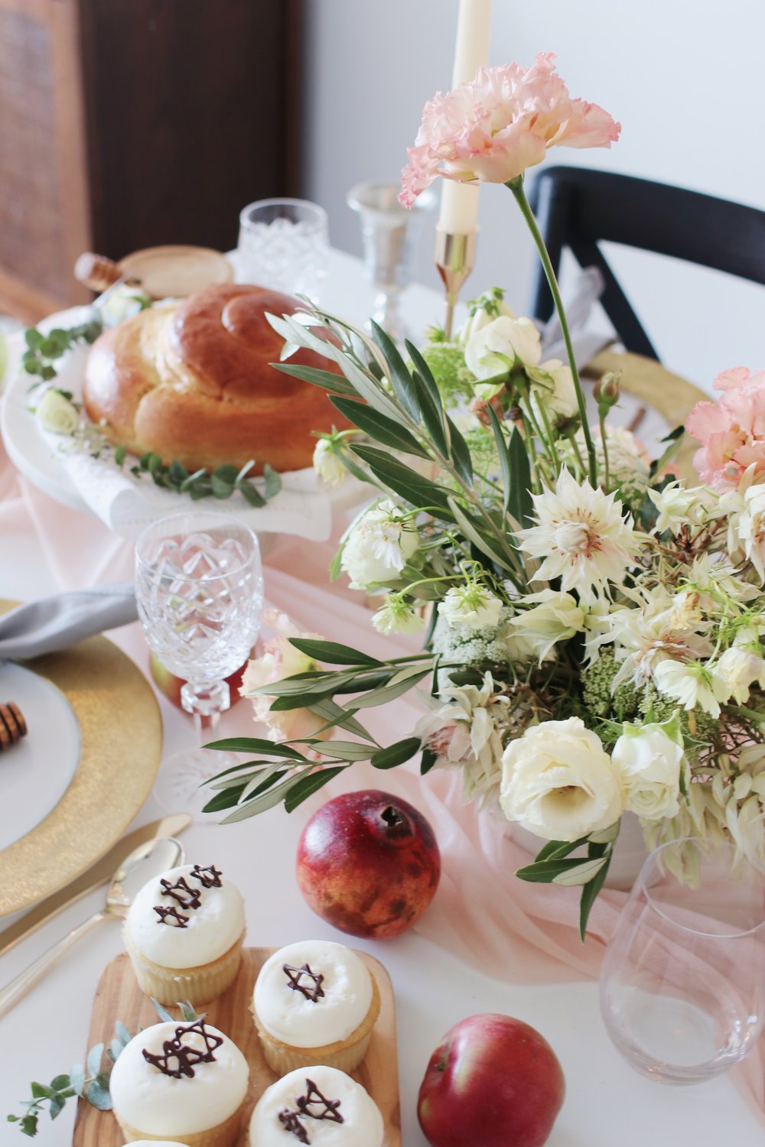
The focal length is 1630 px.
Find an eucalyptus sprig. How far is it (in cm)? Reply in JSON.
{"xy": [86, 1076], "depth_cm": 79.1}
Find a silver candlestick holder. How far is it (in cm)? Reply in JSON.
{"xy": [388, 245], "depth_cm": 136.6}
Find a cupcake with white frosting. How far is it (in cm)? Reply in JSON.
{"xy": [186, 935], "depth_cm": 81.7}
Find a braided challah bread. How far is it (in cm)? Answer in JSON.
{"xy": [208, 385], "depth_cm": 116.2}
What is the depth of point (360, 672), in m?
0.82
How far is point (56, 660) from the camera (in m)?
1.04
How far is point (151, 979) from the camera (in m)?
0.83
